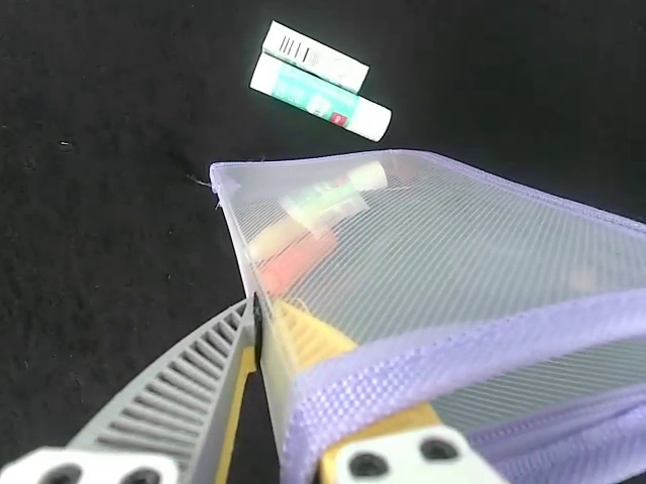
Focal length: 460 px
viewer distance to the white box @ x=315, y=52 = 282 mm.
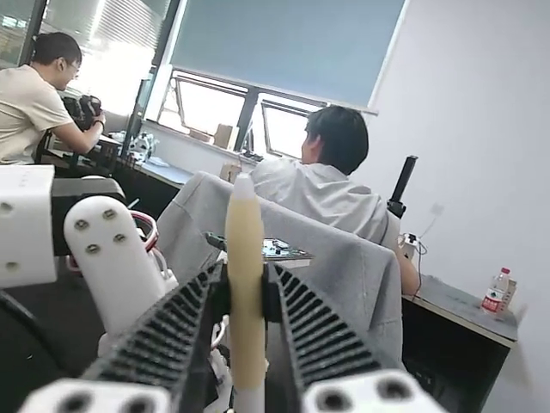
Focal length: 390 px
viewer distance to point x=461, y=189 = 1753 mm.
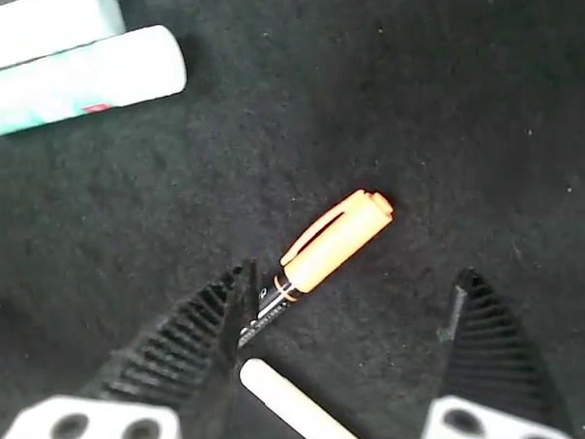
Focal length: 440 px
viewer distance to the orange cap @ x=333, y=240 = 153 mm.
